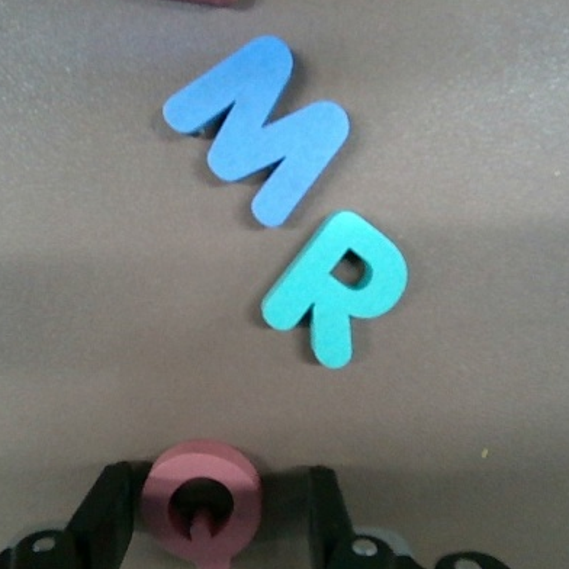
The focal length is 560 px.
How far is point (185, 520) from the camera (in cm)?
15.4
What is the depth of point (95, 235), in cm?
14.1
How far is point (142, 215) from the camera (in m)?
0.14
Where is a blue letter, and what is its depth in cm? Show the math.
Position in the image: (241, 90)
Endpoints: (212, 68), (315, 179)
Span in pixels = √((315 - 212)² + (179 - 68)²) = 151 px
True span ≈ 3.4 cm
Distance = focal length × true span / span in pixels = 560 × 3.4 / 151 = 12.6 cm
